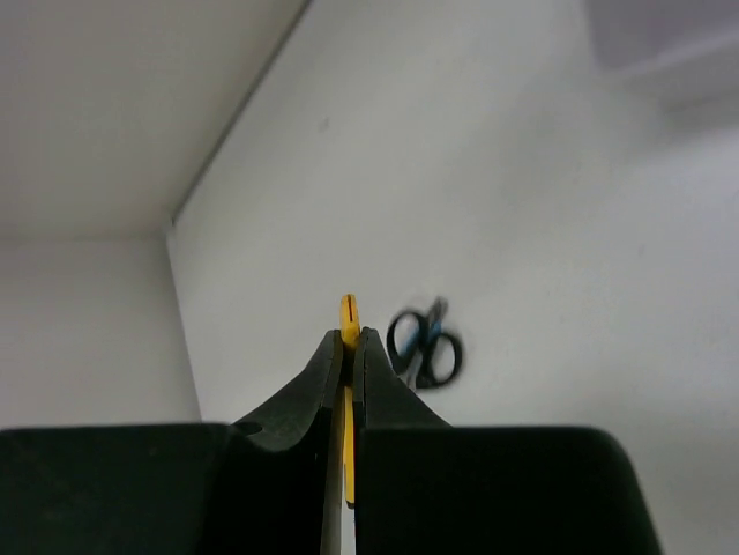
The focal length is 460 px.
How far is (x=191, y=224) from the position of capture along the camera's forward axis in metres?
0.74

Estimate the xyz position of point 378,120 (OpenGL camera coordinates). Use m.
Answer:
(0.005, 0.136, -0.387)

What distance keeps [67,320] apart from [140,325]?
0.365ft

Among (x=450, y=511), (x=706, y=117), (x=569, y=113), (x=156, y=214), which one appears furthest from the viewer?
(x=156, y=214)

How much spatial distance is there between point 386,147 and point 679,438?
0.28 m

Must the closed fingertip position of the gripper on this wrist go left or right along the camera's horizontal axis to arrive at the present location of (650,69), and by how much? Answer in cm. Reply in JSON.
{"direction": "right", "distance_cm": 11.2}

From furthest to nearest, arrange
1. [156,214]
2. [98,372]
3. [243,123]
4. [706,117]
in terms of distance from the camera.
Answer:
[156,214], [98,372], [243,123], [706,117]

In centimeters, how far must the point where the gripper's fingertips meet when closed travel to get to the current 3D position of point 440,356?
21.4

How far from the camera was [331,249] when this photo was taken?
0.45 metres

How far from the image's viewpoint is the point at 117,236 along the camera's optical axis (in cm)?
83.8

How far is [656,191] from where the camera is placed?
0.23 m

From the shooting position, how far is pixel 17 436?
1.31 inches

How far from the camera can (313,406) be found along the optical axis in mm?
85

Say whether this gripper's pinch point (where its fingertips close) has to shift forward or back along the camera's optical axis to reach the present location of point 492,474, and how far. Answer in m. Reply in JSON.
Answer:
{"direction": "back", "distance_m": 0.118}

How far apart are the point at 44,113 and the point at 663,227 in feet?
2.03

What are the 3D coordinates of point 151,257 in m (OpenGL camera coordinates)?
(-0.424, 0.046, -0.877)

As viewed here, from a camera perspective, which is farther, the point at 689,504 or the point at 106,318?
the point at 106,318

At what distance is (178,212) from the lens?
30.95 inches

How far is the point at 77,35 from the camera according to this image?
1.433 ft

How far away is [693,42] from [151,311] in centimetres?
85.3

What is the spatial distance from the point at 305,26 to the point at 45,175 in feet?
1.39

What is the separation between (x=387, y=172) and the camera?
1.257 feet

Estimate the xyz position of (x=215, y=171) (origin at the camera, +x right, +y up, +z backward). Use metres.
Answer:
(-0.224, 0.157, -0.653)

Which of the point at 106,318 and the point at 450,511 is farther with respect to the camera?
the point at 106,318

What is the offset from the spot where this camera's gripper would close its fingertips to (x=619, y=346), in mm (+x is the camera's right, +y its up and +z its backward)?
(143, -17, -103)

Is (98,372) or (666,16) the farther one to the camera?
(98,372)

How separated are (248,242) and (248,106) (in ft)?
0.55
